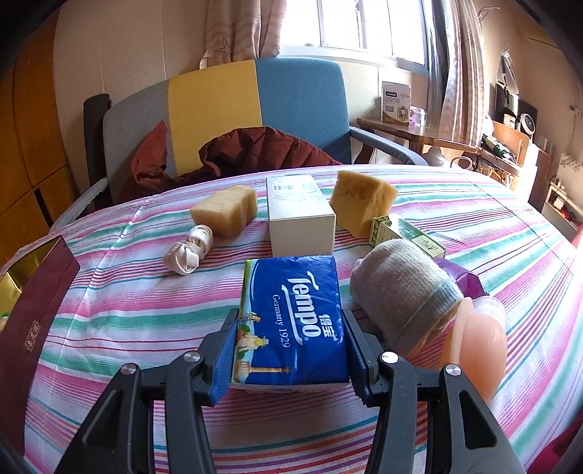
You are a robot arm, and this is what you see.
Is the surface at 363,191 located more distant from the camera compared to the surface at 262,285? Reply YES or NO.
YES
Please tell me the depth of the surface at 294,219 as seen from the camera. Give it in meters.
0.163 m
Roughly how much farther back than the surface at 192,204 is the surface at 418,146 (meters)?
0.411 m
